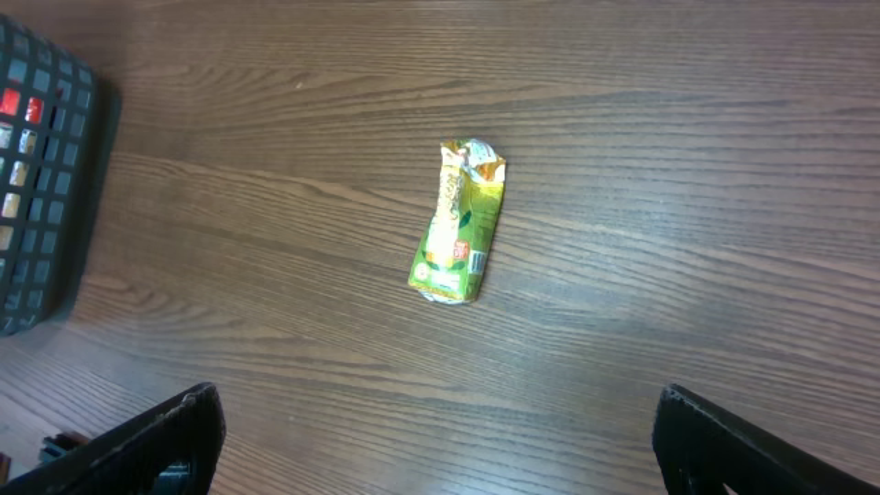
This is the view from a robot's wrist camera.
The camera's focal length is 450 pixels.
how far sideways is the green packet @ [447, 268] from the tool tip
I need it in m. 0.008 m to the right
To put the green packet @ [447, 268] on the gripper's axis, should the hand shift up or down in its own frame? down
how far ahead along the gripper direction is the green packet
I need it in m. 0.257 m
